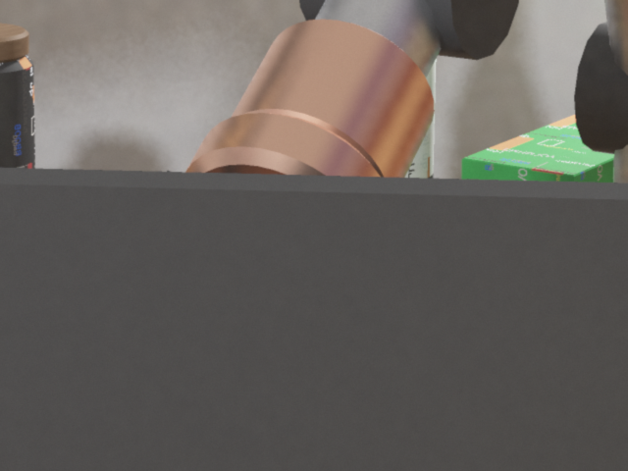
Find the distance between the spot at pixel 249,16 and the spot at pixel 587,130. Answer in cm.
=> ~53 cm
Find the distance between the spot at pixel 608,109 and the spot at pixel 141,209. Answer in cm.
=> ~58 cm
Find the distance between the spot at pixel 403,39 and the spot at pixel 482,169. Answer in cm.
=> ~40 cm
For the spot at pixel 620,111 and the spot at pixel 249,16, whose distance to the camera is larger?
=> the spot at pixel 249,16
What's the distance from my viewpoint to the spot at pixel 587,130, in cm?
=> ~129 cm
